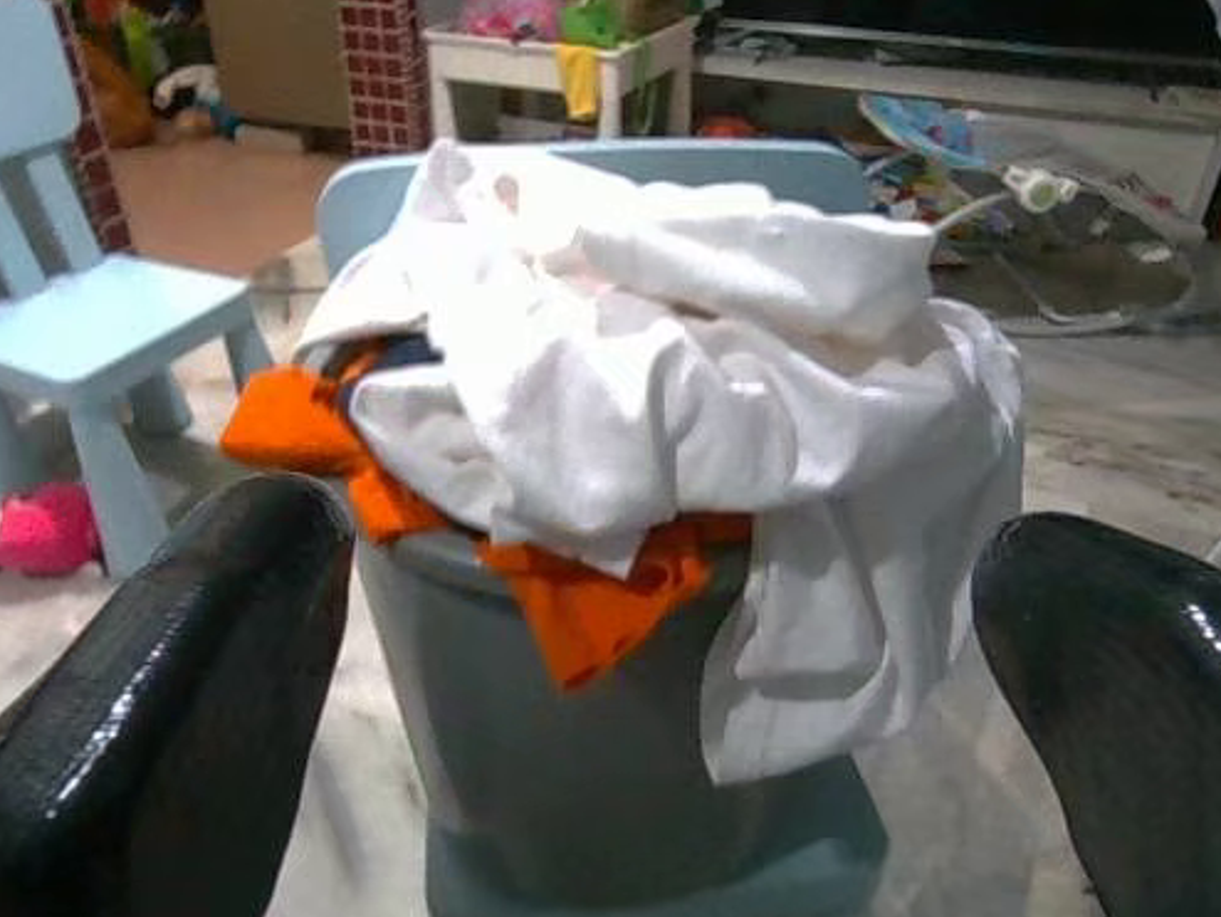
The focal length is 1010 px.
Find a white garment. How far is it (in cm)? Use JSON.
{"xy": [663, 352], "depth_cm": 32.6}
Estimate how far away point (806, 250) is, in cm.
35.8
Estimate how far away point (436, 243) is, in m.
0.529
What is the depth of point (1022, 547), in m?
0.098
